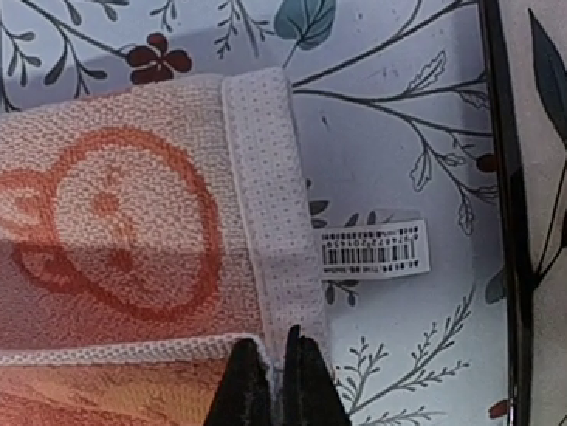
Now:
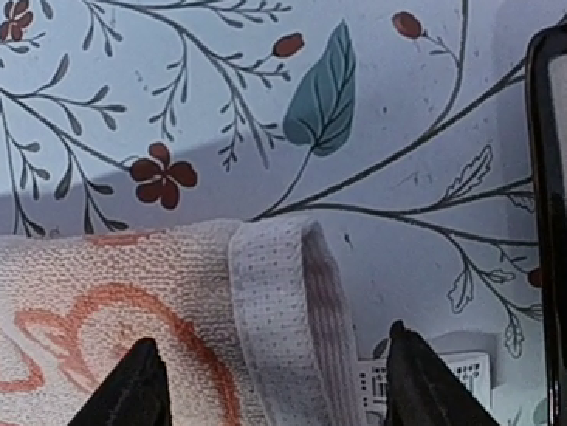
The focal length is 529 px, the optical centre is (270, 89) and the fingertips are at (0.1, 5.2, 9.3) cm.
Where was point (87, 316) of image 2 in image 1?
[71, 167]
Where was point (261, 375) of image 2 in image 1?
[249, 197]
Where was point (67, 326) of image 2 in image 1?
[46, 182]
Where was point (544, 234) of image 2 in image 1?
[495, 108]
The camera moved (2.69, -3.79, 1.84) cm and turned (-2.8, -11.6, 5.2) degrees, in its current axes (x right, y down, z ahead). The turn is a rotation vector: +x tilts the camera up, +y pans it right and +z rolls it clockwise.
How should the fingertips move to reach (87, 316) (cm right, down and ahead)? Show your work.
Same point in image 1: (71, 167)
Lens distortion: too large to triangulate
Estimated depth ~ 11.5 cm
Right of the camera ~ -4.4 cm
Down from the camera ~ 5.5 cm
From the fingertips = (right, down, depth) - fingertips = (-4.4, 5.5, 11.5) - (0.1, 5.2, 9.3) = (-4.5, 0.3, 2.2) cm
Is that point where the fingertips would close? no
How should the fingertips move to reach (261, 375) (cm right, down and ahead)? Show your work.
Same point in image 1: (249, 197)
Lens distortion: too large to triangulate
Estimated depth ~ 9.7 cm
Right of the camera ~ -0.2 cm
Down from the camera ~ 5.8 cm
From the fingertips = (right, down, depth) - fingertips = (-0.2, 5.8, 9.7) - (0.1, 5.2, 9.3) = (-0.3, 0.6, 0.4) cm
Is that point where the fingertips would close? yes
